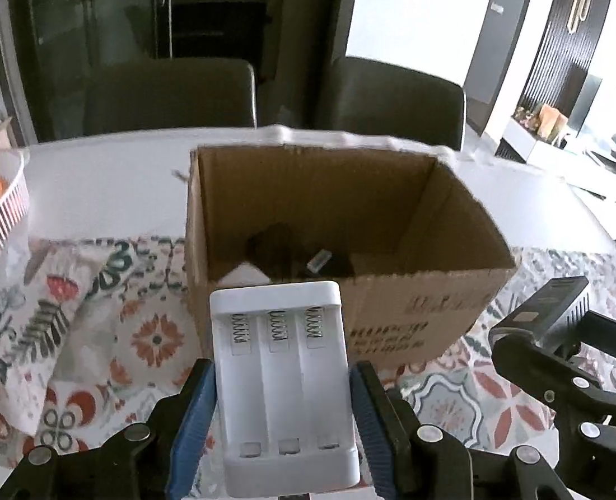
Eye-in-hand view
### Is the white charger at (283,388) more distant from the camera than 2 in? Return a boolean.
True

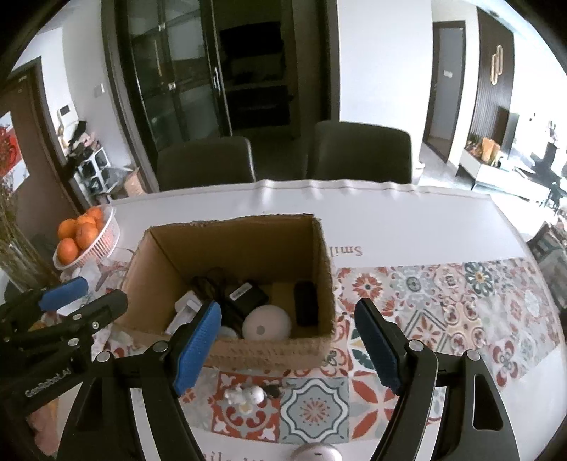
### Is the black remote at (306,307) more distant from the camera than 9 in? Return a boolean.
True

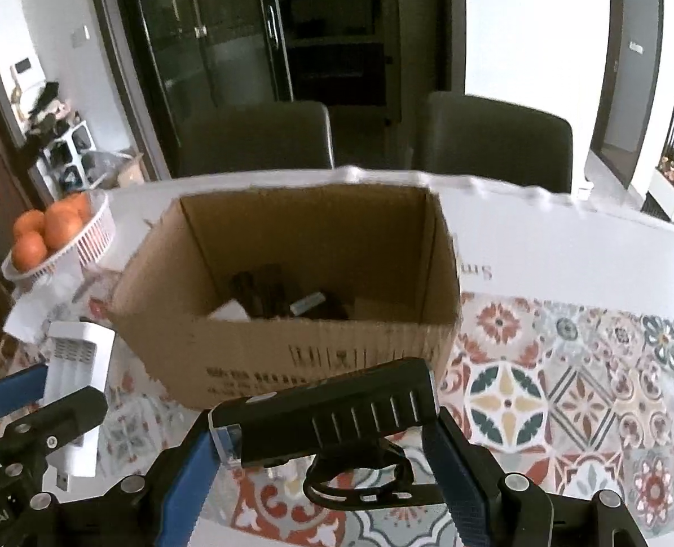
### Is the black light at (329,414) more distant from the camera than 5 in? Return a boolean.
False

